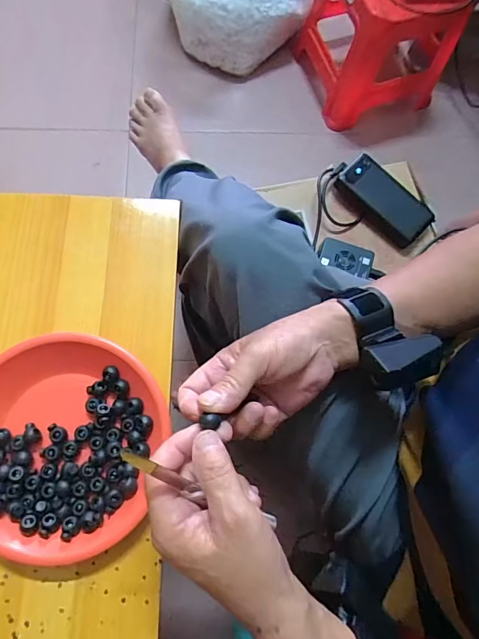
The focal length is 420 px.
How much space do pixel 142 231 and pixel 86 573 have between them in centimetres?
33.5

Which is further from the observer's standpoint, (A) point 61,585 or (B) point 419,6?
(B) point 419,6

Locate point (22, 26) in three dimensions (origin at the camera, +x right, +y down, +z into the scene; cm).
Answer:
(-64.1, -86.3, 119.6)

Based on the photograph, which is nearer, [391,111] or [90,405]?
[90,405]

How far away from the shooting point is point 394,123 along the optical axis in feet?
3.454

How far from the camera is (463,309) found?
37.4 cm

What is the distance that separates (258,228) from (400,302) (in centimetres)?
13.6

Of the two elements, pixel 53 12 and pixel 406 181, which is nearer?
pixel 406 181

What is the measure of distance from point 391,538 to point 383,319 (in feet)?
0.697

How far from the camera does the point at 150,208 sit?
0.455 meters

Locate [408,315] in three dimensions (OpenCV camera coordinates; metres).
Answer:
(0.143, -0.003, 0.364)

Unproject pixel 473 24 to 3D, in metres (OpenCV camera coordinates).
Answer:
(0.533, -0.675, 0.991)

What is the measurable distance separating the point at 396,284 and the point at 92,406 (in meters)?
0.299

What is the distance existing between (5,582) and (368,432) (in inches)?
13.91

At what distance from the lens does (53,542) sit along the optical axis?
1.157 feet

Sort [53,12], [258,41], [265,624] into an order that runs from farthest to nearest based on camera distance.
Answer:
[53,12] → [258,41] → [265,624]

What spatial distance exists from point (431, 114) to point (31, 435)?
1.119 metres

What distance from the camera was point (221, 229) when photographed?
1.229 ft

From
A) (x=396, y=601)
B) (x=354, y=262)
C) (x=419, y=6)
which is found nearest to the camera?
(x=396, y=601)

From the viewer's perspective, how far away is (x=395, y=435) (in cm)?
38.9

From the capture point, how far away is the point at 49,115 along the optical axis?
1.469 metres

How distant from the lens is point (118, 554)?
37.1 cm

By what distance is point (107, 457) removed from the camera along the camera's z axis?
37.8 cm
